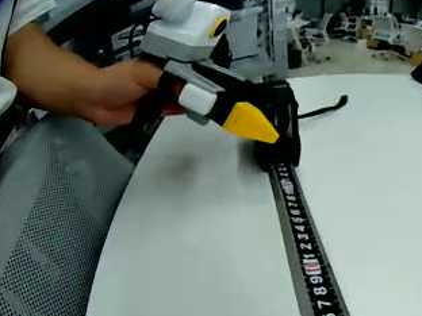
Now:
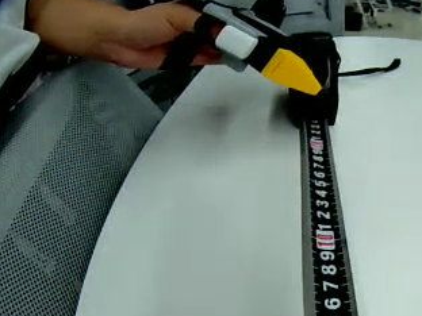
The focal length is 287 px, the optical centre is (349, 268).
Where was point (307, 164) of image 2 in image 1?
[283, 203]
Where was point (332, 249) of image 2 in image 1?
[319, 273]
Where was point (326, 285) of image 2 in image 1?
[320, 304]
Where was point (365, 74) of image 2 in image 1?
[317, 115]
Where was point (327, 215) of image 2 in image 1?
[309, 246]
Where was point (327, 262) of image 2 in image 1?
[318, 285]
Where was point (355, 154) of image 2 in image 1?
[320, 190]
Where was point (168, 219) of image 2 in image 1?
[158, 266]
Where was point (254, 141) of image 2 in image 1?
[226, 188]
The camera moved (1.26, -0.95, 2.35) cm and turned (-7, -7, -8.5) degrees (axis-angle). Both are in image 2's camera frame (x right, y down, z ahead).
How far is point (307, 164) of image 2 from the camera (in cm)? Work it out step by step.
In image 1: (283, 203)
Lens distortion: too large to triangulate
Depth by eye ≈ 20.3 cm
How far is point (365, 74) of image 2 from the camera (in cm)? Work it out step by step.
In image 1: (317, 115)
Lens distortion: too large to triangulate
Depth by eye ≈ 30.9 cm
